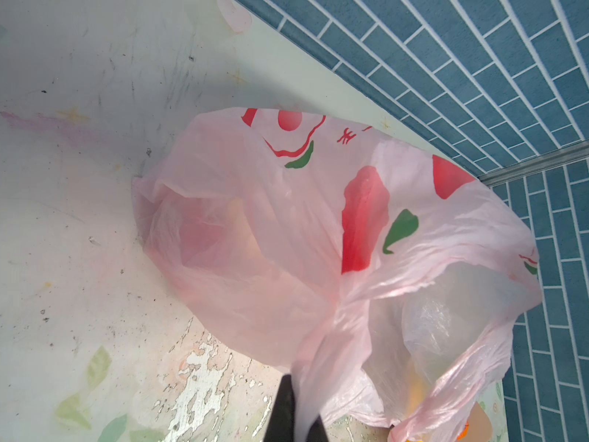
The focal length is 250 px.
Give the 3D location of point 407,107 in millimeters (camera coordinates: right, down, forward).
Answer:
(258, -238, 588)

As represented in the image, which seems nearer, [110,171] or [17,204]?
[17,204]

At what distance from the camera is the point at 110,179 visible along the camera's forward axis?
0.251m

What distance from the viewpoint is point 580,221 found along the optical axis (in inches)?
24.97

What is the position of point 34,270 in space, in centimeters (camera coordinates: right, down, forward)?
(-22.1, 3.9, 20.6)

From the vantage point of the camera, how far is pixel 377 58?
48.4 cm

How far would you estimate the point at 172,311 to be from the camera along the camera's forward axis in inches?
10.02

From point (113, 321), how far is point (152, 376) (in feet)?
0.209

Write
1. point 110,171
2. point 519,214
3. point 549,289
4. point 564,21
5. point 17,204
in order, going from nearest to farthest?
point 17,204
point 110,171
point 564,21
point 549,289
point 519,214

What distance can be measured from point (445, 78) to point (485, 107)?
141 mm

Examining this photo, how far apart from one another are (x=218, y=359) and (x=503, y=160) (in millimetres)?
906

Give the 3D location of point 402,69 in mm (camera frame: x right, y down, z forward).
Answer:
(207, -269, 501)

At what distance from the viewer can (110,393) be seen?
212mm

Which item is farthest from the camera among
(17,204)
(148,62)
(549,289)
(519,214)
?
(519,214)

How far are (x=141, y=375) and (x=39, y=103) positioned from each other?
0.839ft

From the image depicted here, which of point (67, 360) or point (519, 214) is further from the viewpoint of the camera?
point (519, 214)

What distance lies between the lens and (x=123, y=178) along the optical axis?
0.847 feet

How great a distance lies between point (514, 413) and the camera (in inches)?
25.66

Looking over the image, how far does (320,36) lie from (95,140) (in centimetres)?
38.8

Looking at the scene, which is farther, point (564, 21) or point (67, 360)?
point (564, 21)

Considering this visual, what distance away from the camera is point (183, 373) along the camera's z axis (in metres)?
0.247

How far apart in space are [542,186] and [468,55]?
492 mm

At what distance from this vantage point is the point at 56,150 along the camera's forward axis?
234 millimetres
